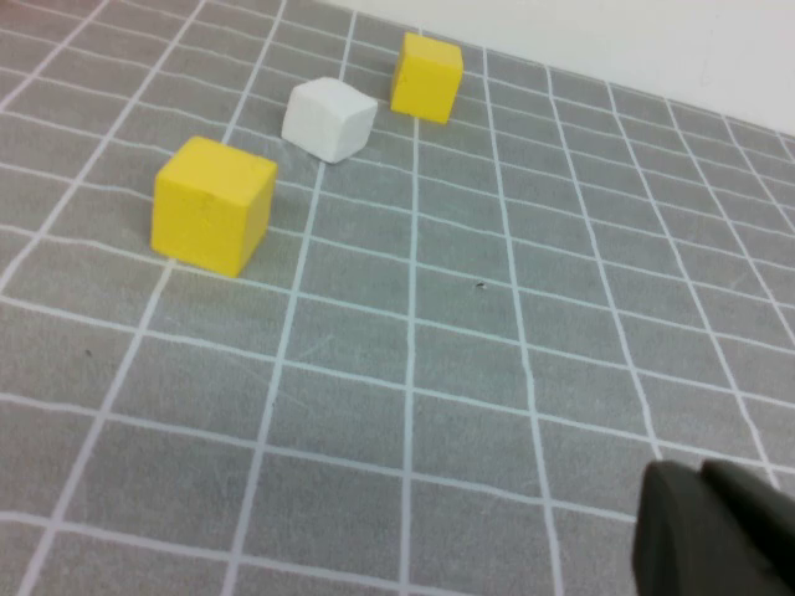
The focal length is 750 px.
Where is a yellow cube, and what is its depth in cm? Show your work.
Position in the image: (214, 189)
Edge pixels: (191, 263), (230, 147)
Apparent size = √((230 − 191)² + (263 − 147)²) = 122 px
Real size ≈ 4.8 cm
Distance = focal length × real size ÷ apparent size = 750 × 4.8 ÷ 122 = 29.5 cm
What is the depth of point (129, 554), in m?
0.20
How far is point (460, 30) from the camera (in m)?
0.56
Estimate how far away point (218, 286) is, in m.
0.29
